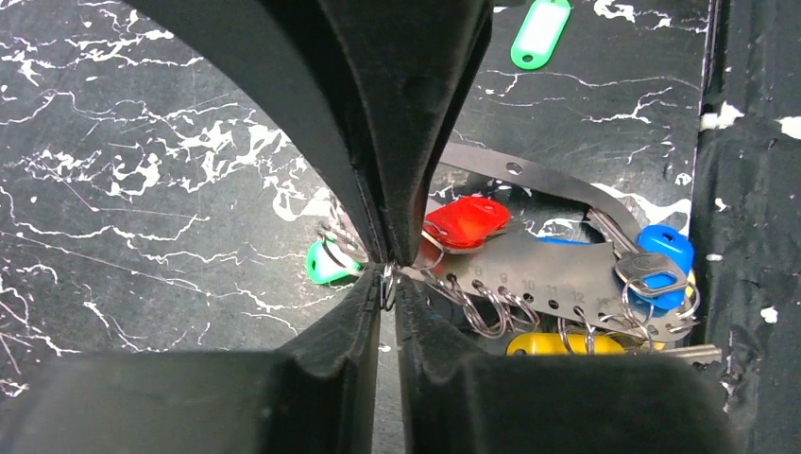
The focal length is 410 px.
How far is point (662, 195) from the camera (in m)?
0.193
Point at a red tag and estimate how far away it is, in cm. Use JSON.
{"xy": [463, 222], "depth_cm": 15.1}
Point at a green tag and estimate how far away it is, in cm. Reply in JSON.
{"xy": [537, 35], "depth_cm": 22.8}
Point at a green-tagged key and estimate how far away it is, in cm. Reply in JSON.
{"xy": [324, 270], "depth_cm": 21.3}
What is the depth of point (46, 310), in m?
0.265
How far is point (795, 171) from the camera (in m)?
0.184
